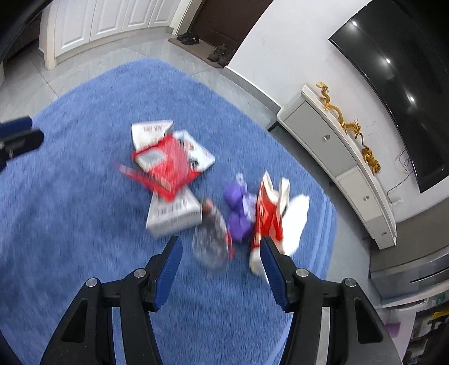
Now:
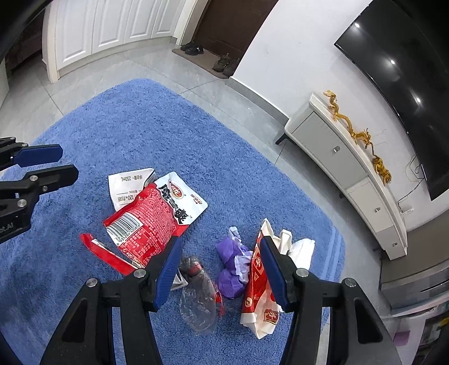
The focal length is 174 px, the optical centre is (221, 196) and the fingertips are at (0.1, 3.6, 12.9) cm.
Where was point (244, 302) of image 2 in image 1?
[253, 239]
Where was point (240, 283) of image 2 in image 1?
[248, 223]
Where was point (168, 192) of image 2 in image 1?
[183, 144]
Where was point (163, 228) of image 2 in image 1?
[182, 166]
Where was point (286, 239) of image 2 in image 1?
[285, 187]
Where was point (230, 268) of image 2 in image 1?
[239, 209]
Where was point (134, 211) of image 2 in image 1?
[158, 150]
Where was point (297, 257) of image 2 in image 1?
[294, 209]
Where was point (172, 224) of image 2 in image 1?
[188, 167]
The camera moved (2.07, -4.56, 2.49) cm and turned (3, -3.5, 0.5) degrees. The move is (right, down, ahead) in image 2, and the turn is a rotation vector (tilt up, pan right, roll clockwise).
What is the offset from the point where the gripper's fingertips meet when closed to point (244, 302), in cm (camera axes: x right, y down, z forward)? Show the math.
In image 1: (253, 239)
Lens distortion: too large to triangulate
Depth by eye ≈ 14.1 cm
Right of the camera ≈ 2.2 cm
Down from the camera ≈ 10.1 cm
From the fingertips = (right, down, depth) − fingertips = (2.2, 10.1, 14.1) − (0.1, 3.6, 12.9) = (2.1, 6.5, 1.2) cm
Is that point where the fingertips would close? no
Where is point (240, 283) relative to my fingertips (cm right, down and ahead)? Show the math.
In image 1: (248, 223)
Lens distortion: too large to triangulate
Depth by eye ≈ 14.7 cm
Right of the camera ≈ 1.8 cm
Down from the camera ≈ 8.2 cm
From the fingertips = (right, down, depth) − fingertips = (1.8, 8.2, 14.7) − (0.1, 3.6, 12.9) = (1.7, 4.6, 1.8) cm
Is that point where the fingertips would close? no
